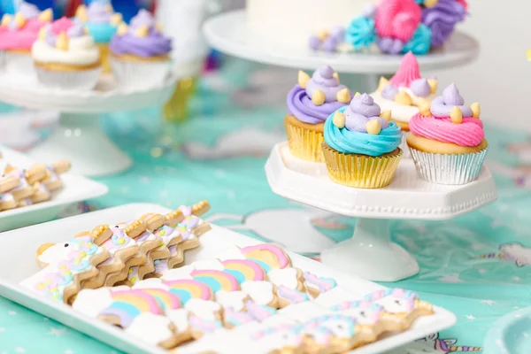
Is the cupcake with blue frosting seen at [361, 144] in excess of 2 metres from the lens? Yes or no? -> no
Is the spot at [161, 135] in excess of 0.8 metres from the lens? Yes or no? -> yes
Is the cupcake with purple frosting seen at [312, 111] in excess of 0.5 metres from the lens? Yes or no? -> yes
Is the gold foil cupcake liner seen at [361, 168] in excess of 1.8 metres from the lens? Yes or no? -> no
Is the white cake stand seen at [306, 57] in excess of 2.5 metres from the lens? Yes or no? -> no
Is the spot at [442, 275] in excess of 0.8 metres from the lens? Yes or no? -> yes
